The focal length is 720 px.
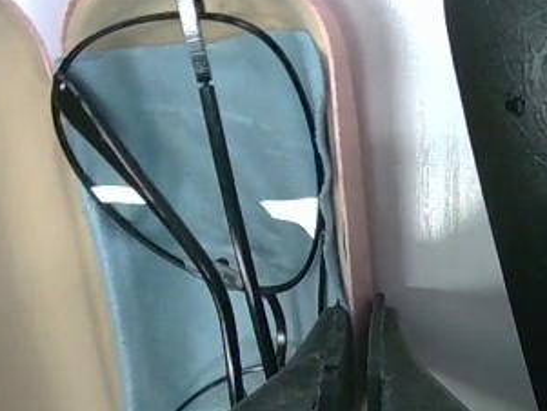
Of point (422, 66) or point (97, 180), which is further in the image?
point (97, 180)

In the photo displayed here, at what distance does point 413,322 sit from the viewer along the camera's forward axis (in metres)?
0.14

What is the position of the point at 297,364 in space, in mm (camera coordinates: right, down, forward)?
(4, 25, 110)

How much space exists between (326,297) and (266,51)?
5.2cm

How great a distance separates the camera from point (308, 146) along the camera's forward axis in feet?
0.48

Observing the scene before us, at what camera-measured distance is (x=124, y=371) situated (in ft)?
0.58

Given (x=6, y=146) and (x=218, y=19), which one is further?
(x=6, y=146)

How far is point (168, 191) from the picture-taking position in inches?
6.34

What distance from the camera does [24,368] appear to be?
0.17 meters

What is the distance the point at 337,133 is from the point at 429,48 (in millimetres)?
24

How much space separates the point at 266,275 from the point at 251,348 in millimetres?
19

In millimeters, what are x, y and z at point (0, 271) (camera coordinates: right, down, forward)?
(-60, 15, 169)

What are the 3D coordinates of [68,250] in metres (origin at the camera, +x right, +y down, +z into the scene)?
(-0.047, 0.011, 0.175)

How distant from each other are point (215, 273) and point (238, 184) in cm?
2.1

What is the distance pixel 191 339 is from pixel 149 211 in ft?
0.10

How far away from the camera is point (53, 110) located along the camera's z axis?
16.4cm

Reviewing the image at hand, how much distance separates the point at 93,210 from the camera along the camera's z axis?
0.556 ft

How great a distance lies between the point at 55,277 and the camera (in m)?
0.17

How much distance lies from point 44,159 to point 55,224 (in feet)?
0.05

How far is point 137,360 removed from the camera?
0.571 ft
